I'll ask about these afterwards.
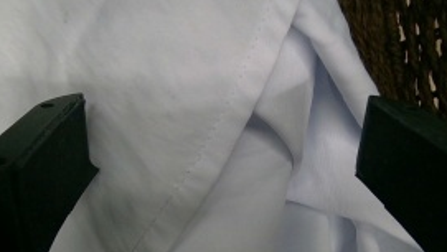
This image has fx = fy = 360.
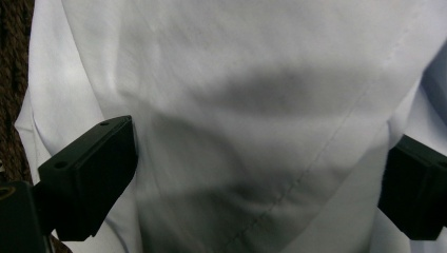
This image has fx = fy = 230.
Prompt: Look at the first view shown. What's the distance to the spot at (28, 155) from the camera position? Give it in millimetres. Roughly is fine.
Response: 66

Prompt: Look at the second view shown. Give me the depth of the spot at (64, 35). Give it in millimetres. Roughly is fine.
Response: 97

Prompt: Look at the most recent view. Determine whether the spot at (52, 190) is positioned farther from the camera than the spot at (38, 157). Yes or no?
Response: no

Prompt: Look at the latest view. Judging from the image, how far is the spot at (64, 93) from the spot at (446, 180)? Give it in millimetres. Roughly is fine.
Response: 138

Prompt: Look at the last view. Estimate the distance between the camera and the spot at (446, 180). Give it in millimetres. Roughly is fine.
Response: 62

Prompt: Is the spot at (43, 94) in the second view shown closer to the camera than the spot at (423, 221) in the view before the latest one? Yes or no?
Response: no

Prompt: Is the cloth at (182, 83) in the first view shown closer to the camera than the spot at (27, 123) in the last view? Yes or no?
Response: yes

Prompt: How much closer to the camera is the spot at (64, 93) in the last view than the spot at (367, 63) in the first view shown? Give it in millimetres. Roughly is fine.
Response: 84

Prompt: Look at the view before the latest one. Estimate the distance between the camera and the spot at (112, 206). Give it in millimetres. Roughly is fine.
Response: 98

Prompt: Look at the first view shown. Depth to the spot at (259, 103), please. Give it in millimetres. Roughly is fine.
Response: 98

